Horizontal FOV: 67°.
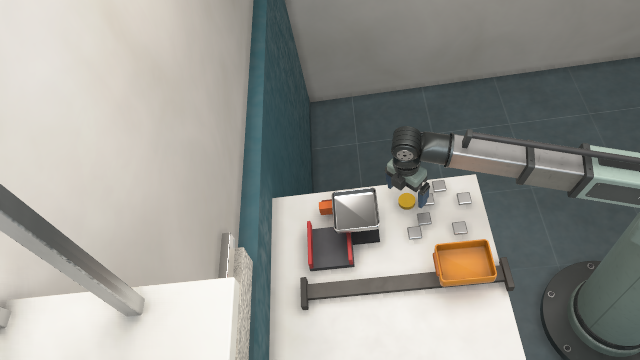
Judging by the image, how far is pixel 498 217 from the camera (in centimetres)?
224.8

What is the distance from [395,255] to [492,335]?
0.303 meters

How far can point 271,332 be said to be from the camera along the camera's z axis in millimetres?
1228

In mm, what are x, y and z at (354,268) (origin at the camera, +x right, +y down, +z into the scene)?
(92, 235, 1291)

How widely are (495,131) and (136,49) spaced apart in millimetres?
2114

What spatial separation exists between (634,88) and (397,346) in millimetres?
2188

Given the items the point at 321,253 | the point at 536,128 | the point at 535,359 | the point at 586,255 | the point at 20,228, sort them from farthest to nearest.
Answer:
1. the point at 536,128
2. the point at 586,255
3. the point at 535,359
4. the point at 321,253
5. the point at 20,228

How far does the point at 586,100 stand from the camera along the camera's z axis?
2542 mm

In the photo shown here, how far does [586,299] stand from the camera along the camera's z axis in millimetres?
1752

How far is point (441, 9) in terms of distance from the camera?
2350 millimetres

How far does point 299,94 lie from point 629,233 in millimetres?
1550

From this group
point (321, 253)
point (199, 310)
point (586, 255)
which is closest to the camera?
point (199, 310)

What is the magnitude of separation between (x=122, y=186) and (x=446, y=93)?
230.8 cm

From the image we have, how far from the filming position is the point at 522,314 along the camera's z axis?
199.0 cm

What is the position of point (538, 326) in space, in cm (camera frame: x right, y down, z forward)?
(87.9, 59.0, 195.4)

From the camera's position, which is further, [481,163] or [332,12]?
[332,12]

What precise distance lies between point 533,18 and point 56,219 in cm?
246.2

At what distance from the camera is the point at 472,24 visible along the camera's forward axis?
7.971 ft

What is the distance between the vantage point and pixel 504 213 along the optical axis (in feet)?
7.396

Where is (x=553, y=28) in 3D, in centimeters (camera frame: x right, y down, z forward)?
(118.7, -77.0, 247.0)

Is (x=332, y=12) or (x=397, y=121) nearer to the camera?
(x=332, y=12)

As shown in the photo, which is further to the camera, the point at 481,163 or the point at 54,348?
the point at 481,163

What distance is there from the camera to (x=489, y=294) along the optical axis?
47.14 inches
